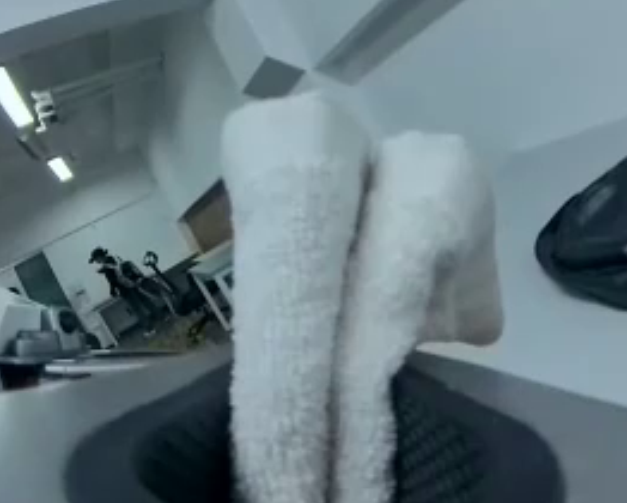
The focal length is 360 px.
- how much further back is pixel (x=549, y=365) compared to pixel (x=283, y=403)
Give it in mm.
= 300
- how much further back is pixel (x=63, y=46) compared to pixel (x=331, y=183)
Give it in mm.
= 2651
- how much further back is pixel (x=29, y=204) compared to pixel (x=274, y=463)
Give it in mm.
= 4972
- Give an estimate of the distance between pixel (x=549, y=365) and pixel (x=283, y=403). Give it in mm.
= 418
